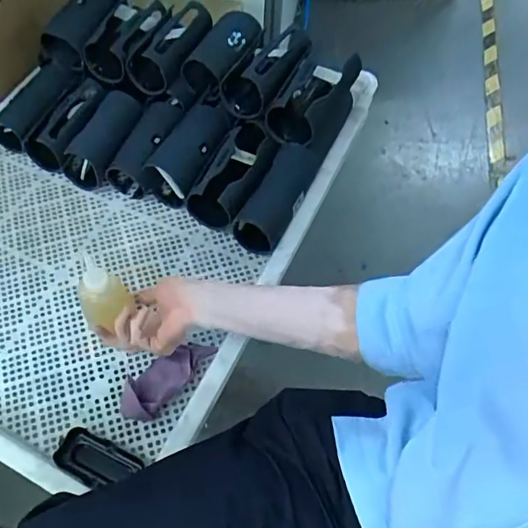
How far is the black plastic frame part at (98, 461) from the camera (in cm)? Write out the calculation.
Edges: (71, 429), (141, 469)
Actual size ≈ 9.8 cm
Size in the image = √((141 - 71)² + (469 - 429)²) = 81 px
Focal length ≈ 480 px
Distance = focal length × actual size / size in the image = 480 × 9.8 / 81 = 58.1 cm
